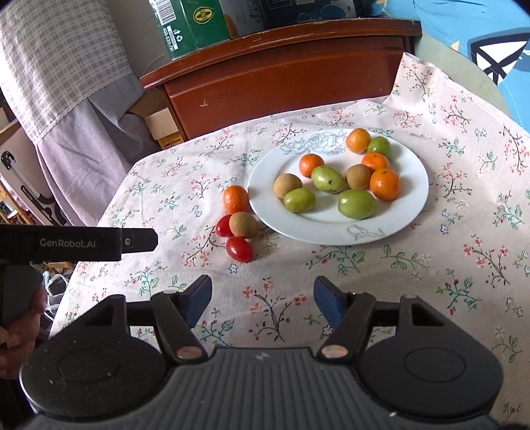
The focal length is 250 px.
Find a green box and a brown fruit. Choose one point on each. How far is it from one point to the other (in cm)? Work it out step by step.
Green box: pixel (190, 25), depth: about 28.9 cm
Brown fruit: pixel (243, 224), depth: about 23.7 cm
Difference in the image plane: about 33.1 cm
Depth difference = 28.9 - 23.7 = 5.2 cm
Total distance = sqrt(difference in the image plane^2 + depth difference^2) = sqrt(33.1^2 + 5.2^2) = 33.5 cm
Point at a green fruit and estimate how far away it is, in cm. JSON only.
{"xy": [356, 203], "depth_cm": 21.0}
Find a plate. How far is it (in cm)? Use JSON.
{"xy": [323, 226], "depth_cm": 22.2}
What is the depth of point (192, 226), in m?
0.291
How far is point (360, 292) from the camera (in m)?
0.177
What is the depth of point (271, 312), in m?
0.188
